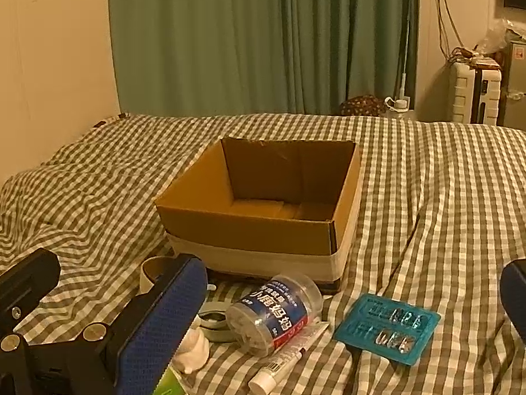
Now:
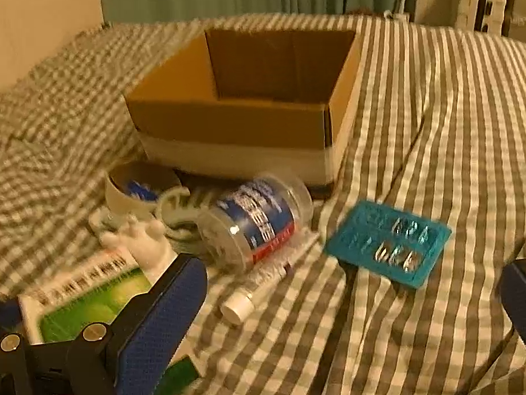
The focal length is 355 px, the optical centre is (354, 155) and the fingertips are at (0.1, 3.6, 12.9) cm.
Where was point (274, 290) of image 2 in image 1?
[292, 370]
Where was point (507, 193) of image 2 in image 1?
[491, 280]
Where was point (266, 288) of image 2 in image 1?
[286, 368]
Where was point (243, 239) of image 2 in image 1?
[265, 329]
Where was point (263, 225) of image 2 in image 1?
[281, 318]
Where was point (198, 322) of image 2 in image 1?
[229, 394]
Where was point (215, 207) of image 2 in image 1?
[240, 303]
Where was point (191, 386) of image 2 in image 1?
out of view
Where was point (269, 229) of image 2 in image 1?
[287, 321]
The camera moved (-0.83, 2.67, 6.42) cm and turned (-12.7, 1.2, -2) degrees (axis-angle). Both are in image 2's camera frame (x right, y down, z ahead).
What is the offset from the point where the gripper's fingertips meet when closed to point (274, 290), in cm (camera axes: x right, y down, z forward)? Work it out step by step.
Match in image 1: (292, 370)
Lens distortion: too large to triangulate
Depth: about 26.3 cm
Right of the camera: about -6.4 cm
Down from the camera: about 10.8 cm
From the fingertips = (right, down, depth) - fingertips = (-6.4, 10.8, 26.3) - (0.1, 3.6, 12.9) = (-6.5, 7.2, 13.4) cm
Between the fingers? no
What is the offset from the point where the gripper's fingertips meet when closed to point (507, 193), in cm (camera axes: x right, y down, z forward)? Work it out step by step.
Match in image 1: (491, 280)
Lens distortion: too large to triangulate
Depth: about 33.3 cm
Right of the camera: about 15.5 cm
Down from the camera: about 3.9 cm
From the fingertips = (right, down, depth) - fingertips = (15.5, 3.9, 33.3) - (0.1, 3.6, 12.9) = (15.4, 0.3, 20.4) cm
Between the fingers? no
